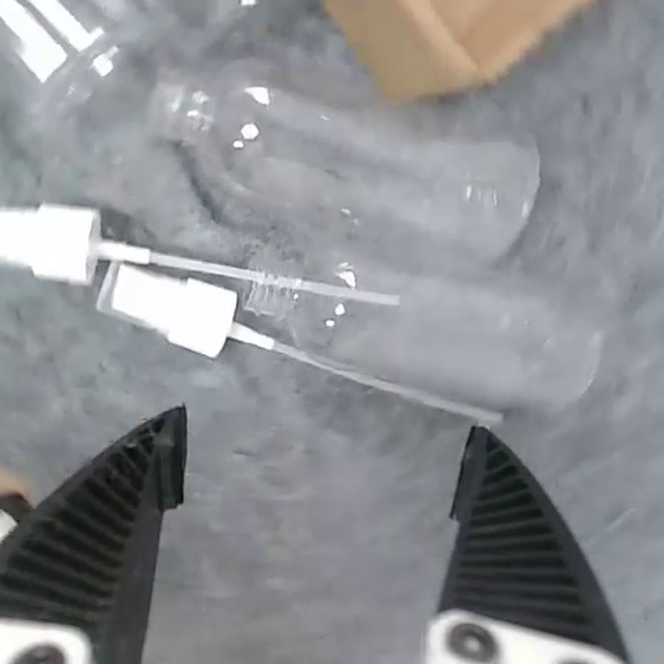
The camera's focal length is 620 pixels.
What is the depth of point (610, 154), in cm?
22.5
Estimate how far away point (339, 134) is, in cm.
21.9
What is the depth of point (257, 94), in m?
0.213
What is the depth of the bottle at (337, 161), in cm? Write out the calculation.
Real span ≈ 14.0 cm
Edge pixels: (152, 105), (526, 220)
Span in the image = √((526 - 152)² + (220 - 105)²) = 391 px
Distance from the camera = focal length × real span / span in the image = 620 × 14.0 / 391 = 22.2 cm
